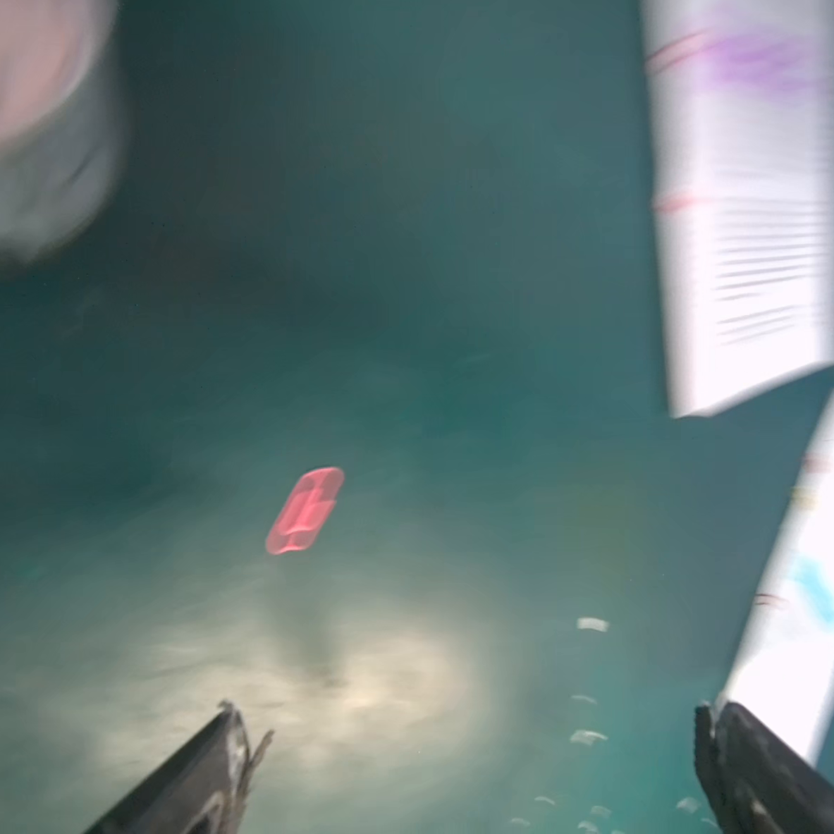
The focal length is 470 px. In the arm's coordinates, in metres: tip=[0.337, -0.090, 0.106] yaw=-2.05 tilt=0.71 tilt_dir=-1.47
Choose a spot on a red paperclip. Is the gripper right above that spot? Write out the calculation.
Red paperclip: pixel (313, 497)
Where the gripper would land: (329, 579)
Offset right in the image ≈ -0.005 m
Offset up in the image ≈ 0.028 m
Image right, in the arm's axes = (cos(yaw), sin(yaw)) = (cos(-2.05), sin(-2.05)) = (-0.461, -0.887)
Image up, in the arm's axes = (-sin(yaw), cos(yaw)) = (0.887, -0.461)
Move = offset right * image right + offset up * image up = -0.005 * (-0.461, -0.887) + 0.028 * (0.887, -0.461) = (0.027, -0.008) m
New position = tip + move = (0.337, -0.090) + (0.027, -0.008) = (0.364, -0.098) m
Length of the move = sqrt(0.027^2 + (-0.008)^2) = 0.028 m
Lined up (within 0.02 m)? 0.028 >= 0.02, so no
